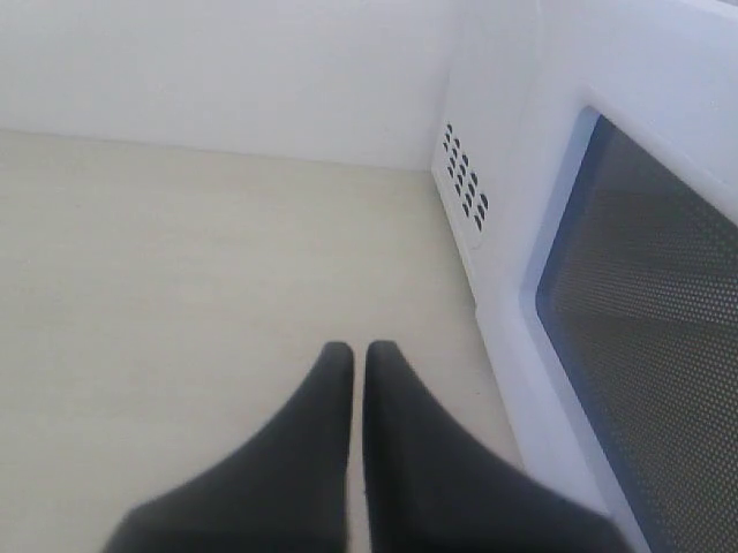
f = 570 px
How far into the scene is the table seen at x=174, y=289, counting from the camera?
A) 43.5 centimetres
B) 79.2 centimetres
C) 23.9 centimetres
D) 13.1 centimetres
A
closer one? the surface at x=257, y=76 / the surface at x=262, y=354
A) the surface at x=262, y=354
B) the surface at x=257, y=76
A
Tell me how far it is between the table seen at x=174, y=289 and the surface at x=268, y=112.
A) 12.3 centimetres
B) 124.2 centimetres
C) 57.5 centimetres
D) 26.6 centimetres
D
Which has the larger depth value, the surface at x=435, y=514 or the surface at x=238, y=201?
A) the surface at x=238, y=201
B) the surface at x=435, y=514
A
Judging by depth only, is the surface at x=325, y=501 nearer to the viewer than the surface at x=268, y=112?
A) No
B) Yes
B
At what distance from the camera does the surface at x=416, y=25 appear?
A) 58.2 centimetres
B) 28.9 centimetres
A
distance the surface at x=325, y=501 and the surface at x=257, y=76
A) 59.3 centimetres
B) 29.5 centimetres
A
